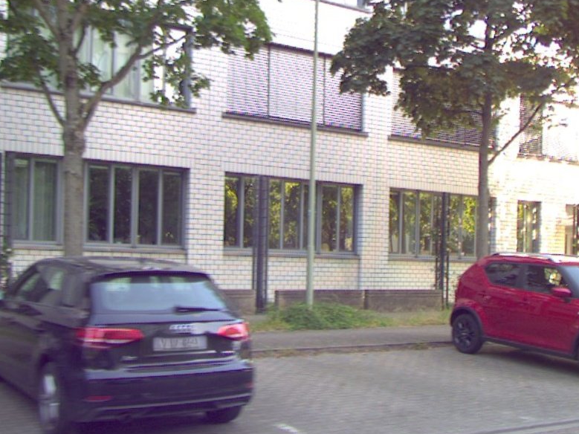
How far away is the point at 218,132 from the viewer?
1930cm

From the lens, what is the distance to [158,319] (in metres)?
5.61

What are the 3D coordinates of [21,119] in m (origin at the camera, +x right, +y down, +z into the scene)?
(-6.12, -2.14, 16.59)

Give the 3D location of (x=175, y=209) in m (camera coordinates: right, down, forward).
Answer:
(-3.24, -0.19, 20.49)

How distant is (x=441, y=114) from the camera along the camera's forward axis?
19427 millimetres

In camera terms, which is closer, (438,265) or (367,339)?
(367,339)

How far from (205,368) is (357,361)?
492 centimetres

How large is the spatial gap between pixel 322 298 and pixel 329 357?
12.8ft

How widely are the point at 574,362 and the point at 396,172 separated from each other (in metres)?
12.1

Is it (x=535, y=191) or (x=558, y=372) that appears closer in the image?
(x=558, y=372)

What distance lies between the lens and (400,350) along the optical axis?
454 inches

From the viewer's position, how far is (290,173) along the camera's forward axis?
20525 millimetres

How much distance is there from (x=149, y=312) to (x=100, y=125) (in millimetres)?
12657

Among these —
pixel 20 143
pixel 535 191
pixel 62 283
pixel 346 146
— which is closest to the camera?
pixel 62 283

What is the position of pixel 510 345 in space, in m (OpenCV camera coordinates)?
(3.72, 2.10, 12.45)

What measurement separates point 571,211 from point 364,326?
51.9ft

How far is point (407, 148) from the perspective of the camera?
75.1 feet

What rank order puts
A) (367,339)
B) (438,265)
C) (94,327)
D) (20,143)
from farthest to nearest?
(438,265) → (20,143) → (367,339) → (94,327)

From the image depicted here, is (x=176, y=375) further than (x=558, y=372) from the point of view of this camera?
No

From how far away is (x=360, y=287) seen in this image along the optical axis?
18.0 metres

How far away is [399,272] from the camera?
896 inches

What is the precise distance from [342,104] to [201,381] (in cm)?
1673

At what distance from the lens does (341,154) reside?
70.6 ft
